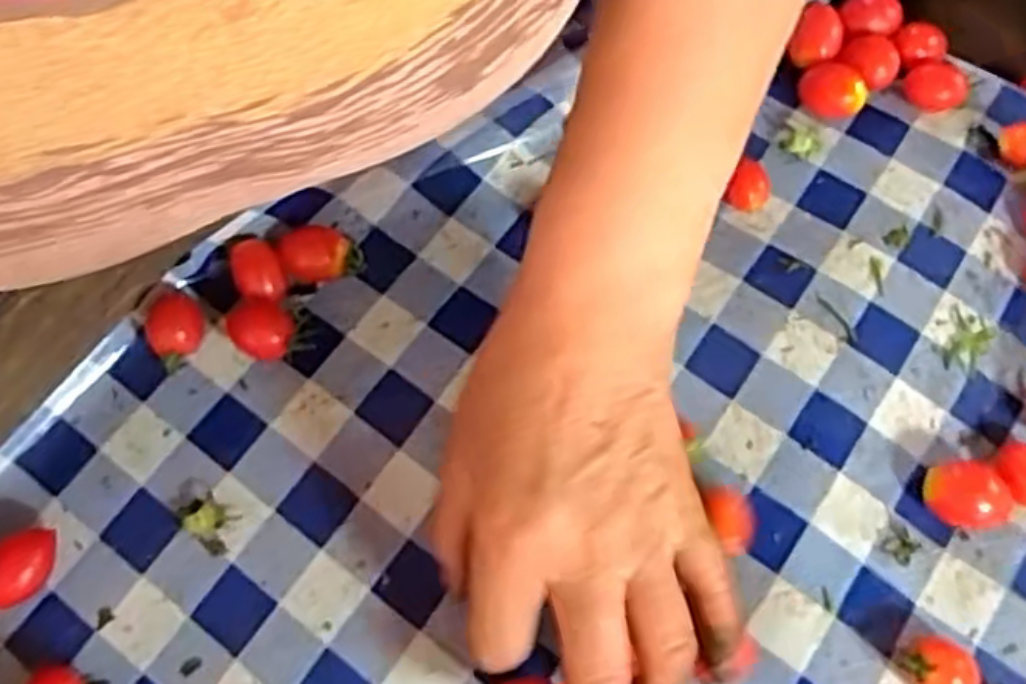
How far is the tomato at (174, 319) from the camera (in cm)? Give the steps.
Opposite edges: (174, 288), (174, 358)
True size ≈ 3.0 cm
Size in the image = 358 - 288 = 70 px
Focal length ≈ 960 px
Distance from the camera = focal length * true size / size in the image = 960 * 3.0 / 70 = 41.1 cm
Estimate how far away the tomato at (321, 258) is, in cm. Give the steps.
Opposite edges: (275, 250), (358, 250)
True size ≈ 3.7 cm
Size in the image = 358 - 275 = 83 px
Distance from the camera = focal length * true size / size in the image = 960 * 3.7 / 83 = 42.8 cm
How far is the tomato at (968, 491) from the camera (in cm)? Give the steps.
Opposite edges: (923, 501), (1014, 501)
True size ≈ 3.6 cm
Size in the image = 1014 - 923 = 91 px
Distance from the camera = focal length * true size / size in the image = 960 * 3.6 / 91 = 38.0 cm
